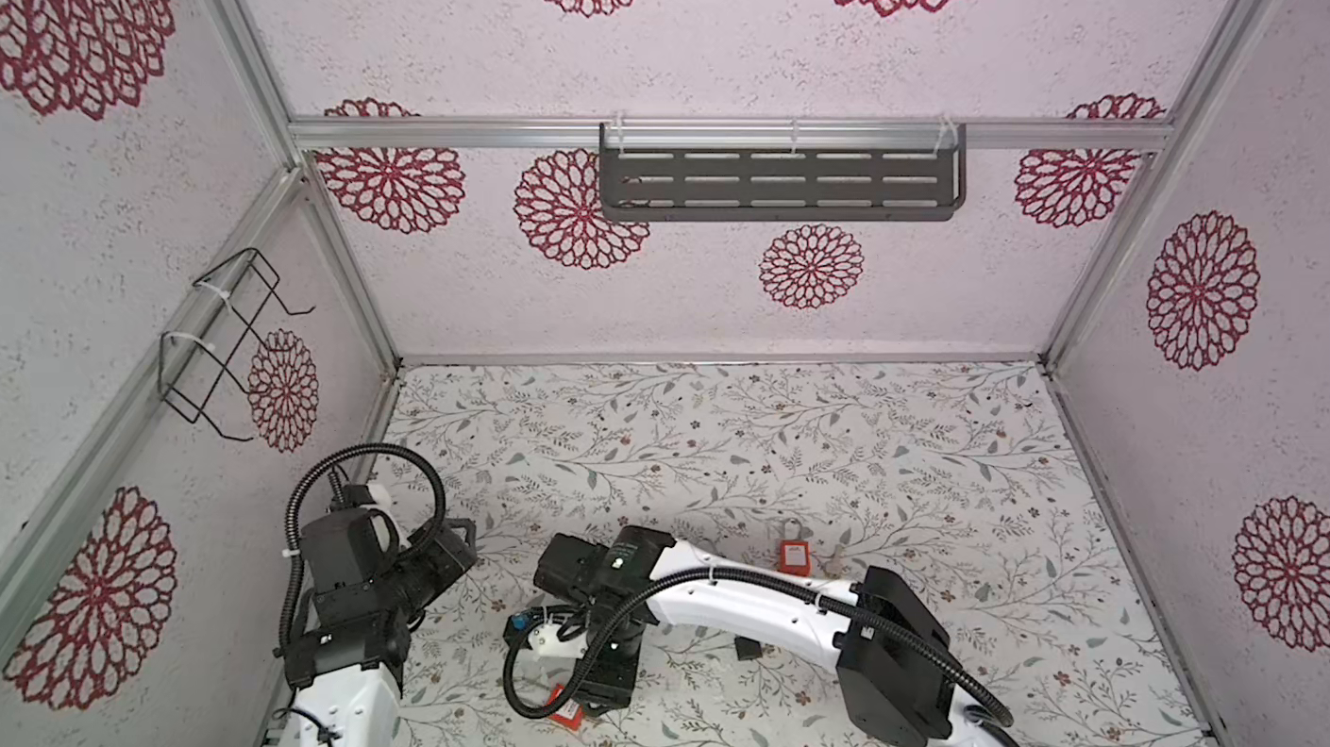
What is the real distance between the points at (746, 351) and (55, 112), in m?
0.935
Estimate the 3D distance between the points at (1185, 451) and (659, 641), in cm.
77.0
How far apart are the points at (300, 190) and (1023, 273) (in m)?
1.099
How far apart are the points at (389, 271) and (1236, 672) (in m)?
1.322
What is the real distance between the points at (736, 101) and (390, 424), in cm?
73.7
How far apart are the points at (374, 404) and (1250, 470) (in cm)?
130.1
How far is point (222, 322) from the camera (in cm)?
79.9
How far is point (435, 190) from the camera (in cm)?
102.1
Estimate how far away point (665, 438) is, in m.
1.133
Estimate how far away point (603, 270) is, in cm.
113.6
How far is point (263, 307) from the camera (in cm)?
85.1
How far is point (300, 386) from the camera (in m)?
1.014
